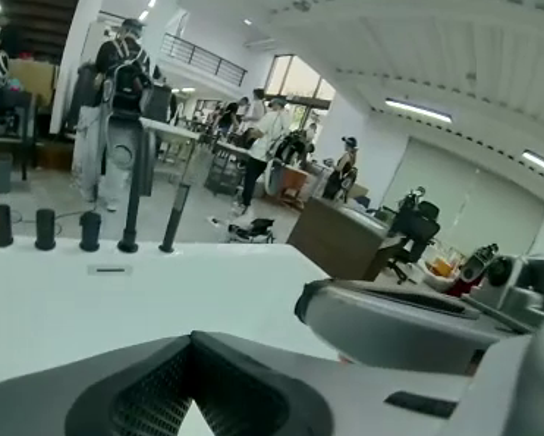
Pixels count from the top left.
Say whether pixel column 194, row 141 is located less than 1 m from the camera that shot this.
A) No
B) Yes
A
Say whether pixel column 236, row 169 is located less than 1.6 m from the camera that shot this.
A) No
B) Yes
A
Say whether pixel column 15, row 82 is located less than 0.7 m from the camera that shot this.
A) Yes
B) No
B
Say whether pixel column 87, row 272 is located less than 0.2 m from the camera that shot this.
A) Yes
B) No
B
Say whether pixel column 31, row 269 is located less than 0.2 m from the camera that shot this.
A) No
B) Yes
A
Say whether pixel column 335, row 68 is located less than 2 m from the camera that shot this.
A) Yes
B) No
B
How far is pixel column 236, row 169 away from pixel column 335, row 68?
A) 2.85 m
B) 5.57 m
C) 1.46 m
A
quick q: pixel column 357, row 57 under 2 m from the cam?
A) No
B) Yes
A
